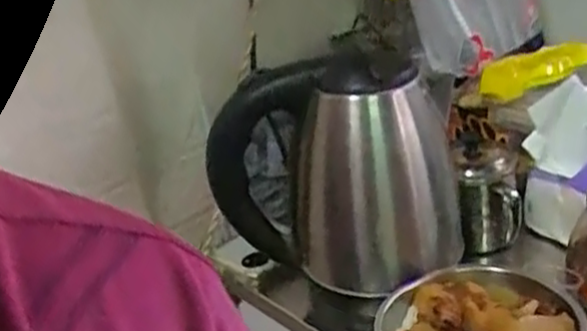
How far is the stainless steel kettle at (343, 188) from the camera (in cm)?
64.6
